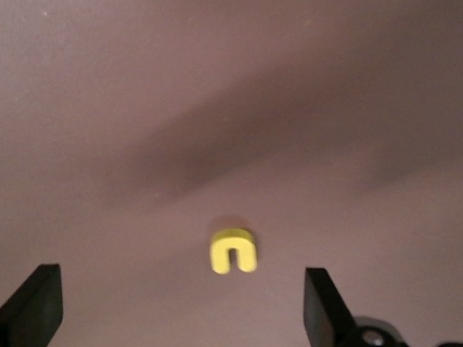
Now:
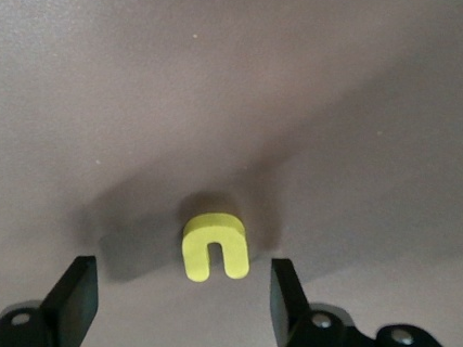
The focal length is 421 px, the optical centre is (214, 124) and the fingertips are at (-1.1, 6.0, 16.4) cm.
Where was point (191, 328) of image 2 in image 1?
[213, 305]
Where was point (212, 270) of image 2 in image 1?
[231, 266]
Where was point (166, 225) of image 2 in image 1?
[190, 235]
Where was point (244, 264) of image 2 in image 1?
[254, 262]
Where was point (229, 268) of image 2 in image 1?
[243, 265]
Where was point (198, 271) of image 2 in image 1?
[221, 267]
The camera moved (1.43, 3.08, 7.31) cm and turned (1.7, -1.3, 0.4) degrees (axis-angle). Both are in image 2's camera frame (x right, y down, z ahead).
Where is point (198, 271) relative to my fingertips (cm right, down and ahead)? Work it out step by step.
In image 1: (221, 267)
Lens distortion: small
Corrected for the turn = (221, 267) rotated by (-1.7, 1.3, -0.4) degrees = (232, 281)
Disparity in x = 232 - 198 = 34 px
Pixels from centre = 232 - 214 = 18 px
Depth = (focal length * move right - pixels from centre * move ahead) / disparity = (421 * 1.43 - 18 * 7.31) / 34 = (602.03 - 131.58) / 34 = 470.45 / 34 = 13.8 cm
Right of the camera = (x - centre x) * depth / focal length = (198 - 214) * 13.8 / 421 = -0.5 cm
Down from the camera = (y - centre y) * depth / focal length = (271 - 124) * 13.8 / 421 = 4.8 cm
From the fingertips = (right, down, depth) - fingertips = (-0.5, 4.8, 13.8) - (-1.1, 6.0, 16.4) = (0.6, -1.2, -2.6) cm
Between the fingers? maybe
